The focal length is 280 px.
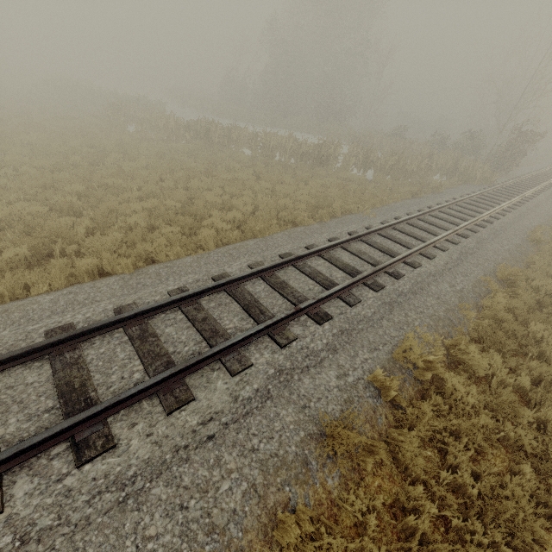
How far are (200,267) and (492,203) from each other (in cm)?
1660

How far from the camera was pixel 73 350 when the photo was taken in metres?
4.35

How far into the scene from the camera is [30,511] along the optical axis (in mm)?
2824

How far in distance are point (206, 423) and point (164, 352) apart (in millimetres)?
1386

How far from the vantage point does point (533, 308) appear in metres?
8.15

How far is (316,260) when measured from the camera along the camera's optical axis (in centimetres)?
773

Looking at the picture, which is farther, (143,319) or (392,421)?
(143,319)

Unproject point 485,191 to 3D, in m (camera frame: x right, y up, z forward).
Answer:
(12.46, 5.06, 16.44)

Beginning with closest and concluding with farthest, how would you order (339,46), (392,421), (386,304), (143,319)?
1. (392,421)
2. (143,319)
3. (386,304)
4. (339,46)

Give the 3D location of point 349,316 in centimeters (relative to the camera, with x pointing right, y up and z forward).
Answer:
(159, -86, 594)

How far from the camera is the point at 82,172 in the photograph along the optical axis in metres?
12.0

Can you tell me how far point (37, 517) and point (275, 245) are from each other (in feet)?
23.0

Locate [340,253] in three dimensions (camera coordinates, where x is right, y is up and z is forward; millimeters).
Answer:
(1917, 682, 8234)

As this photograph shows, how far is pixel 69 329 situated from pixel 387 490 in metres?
5.57

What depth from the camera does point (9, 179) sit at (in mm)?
11125

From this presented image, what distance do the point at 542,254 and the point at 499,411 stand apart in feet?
32.2

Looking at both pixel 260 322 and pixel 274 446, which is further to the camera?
pixel 260 322

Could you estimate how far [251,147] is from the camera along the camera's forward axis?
20438 millimetres

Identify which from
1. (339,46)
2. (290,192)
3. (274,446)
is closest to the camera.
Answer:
(274,446)

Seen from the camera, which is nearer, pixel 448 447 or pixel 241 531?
pixel 241 531

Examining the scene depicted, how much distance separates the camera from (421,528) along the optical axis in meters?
3.37

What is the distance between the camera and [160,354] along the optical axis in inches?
177

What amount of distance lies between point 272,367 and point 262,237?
513cm
